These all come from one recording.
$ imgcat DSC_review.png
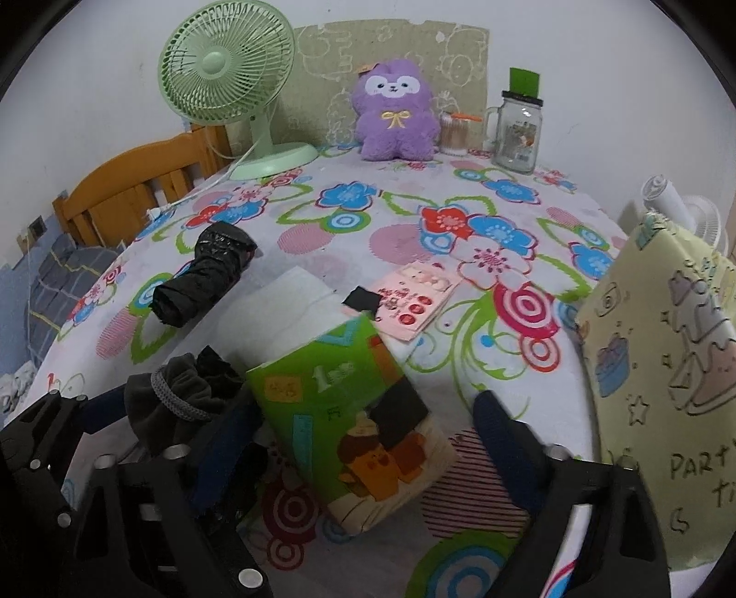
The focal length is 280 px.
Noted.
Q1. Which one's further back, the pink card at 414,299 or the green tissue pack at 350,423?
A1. pink card

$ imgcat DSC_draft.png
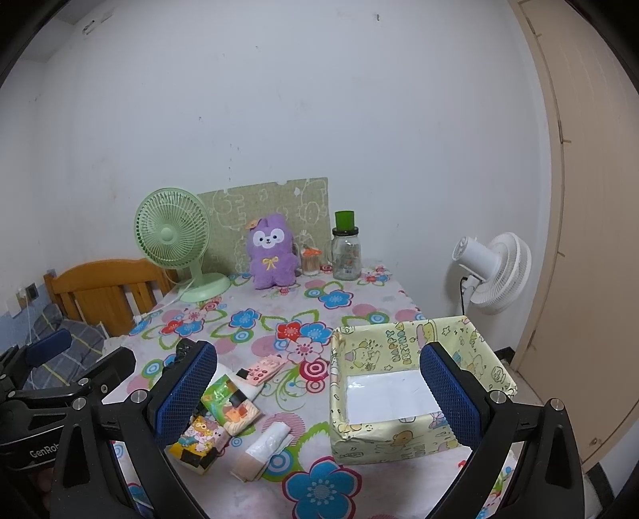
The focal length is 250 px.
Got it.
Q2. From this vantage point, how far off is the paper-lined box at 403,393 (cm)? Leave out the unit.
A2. 29.9

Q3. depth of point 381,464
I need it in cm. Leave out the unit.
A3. 21.0

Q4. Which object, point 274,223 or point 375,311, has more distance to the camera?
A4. point 274,223

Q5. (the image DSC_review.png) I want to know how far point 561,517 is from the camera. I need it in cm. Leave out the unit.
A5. 3.9

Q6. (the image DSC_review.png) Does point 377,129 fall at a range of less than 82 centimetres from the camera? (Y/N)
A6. Y

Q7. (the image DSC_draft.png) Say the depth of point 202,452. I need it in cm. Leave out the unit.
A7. 21.1

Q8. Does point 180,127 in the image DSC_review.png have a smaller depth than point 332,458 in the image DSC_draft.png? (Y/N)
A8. N

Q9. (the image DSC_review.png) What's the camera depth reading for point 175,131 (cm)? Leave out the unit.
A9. 46.5

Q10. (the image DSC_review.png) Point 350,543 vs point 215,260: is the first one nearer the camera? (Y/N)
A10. Y

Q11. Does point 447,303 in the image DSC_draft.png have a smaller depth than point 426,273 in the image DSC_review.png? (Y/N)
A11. N

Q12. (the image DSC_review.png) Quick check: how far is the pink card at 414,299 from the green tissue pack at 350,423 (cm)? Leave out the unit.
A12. 8.5

